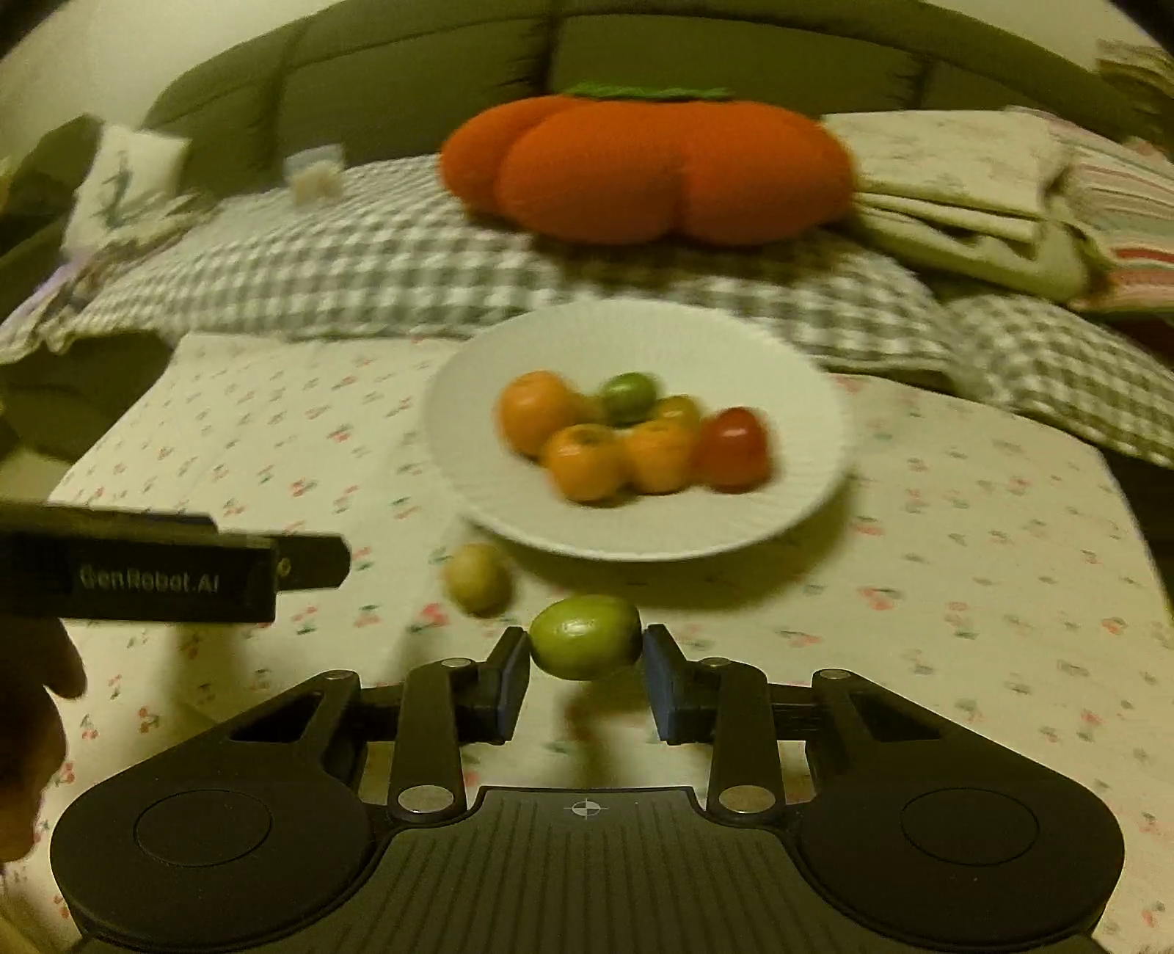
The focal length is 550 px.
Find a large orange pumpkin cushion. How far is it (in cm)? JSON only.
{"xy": [564, 166], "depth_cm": 30.4}
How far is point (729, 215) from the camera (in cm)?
31.5
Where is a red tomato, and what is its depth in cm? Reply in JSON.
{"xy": [731, 459], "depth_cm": 22.5}
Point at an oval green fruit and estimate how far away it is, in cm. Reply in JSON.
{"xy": [580, 637], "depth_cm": 13.3}
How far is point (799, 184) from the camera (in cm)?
30.3
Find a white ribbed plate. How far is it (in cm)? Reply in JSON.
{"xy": [719, 359], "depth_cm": 30.6}
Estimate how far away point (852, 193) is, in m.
0.351
